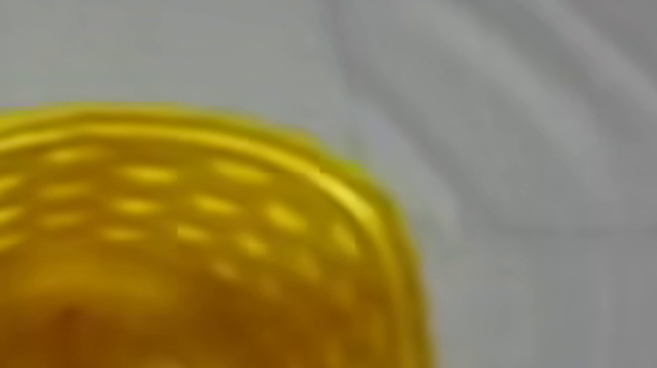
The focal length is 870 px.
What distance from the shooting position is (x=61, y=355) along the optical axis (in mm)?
316

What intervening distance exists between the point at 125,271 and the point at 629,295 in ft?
0.80

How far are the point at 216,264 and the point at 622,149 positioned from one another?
0.23m

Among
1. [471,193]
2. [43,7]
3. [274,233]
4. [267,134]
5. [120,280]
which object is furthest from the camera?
[471,193]

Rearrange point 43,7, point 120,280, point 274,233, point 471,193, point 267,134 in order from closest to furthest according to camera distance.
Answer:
point 267,134, point 274,233, point 120,280, point 43,7, point 471,193

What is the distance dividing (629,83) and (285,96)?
0.20m

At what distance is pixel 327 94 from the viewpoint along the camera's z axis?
39.2 cm

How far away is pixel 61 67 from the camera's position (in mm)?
357

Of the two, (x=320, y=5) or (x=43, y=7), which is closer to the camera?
(x=43, y=7)

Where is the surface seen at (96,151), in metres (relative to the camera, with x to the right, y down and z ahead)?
(-0.071, -0.010, 0.259)

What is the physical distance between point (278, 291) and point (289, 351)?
0.02 meters

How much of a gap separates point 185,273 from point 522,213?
16.5 cm

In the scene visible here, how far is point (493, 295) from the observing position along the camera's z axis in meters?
0.38

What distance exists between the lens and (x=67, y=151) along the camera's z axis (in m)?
0.25

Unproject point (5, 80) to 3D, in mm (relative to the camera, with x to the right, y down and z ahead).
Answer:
(-136, -45, 347)

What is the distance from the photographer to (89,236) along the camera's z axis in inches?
12.33

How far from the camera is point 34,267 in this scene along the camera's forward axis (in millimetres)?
316

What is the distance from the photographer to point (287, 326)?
1.023 ft

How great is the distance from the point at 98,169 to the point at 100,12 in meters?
0.13

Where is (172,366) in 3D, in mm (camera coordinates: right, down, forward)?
(-61, 72, 329)

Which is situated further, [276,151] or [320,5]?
[320,5]

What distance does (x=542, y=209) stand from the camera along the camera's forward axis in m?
0.41
